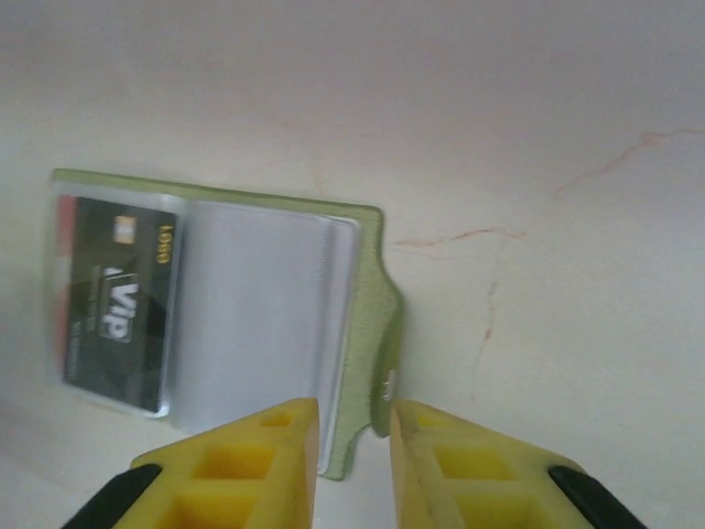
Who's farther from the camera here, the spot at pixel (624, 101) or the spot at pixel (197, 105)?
spot at pixel (197, 105)
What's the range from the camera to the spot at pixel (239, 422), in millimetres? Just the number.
78
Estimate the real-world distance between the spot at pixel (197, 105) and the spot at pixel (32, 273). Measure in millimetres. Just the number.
130
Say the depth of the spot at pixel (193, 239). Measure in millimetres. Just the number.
185
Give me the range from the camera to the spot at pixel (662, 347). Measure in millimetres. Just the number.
129
